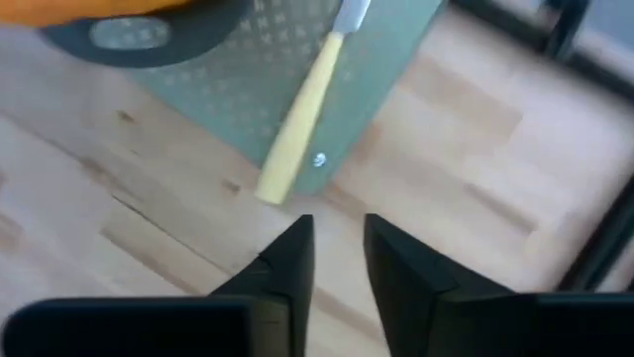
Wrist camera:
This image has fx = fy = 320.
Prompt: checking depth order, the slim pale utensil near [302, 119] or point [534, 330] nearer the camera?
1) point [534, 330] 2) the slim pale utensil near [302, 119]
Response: 1) point [534, 330]

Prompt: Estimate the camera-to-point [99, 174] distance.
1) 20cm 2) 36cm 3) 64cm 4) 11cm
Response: 2) 36cm

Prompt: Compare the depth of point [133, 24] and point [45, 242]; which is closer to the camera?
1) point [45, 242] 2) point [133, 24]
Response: 2) point [133, 24]

